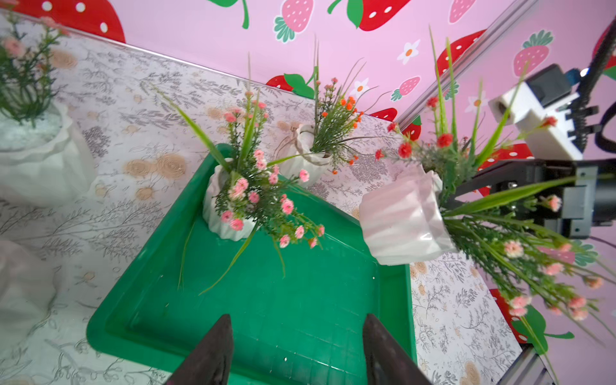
Your fingertips get to the potted gypsophila near <48, 171> if you move the hand 24.0 cm left, 1.9 cm up and 13.2 cm forward.
Measured from the fingertips, the green storage box near <298, 316> is 23.4 cm away.
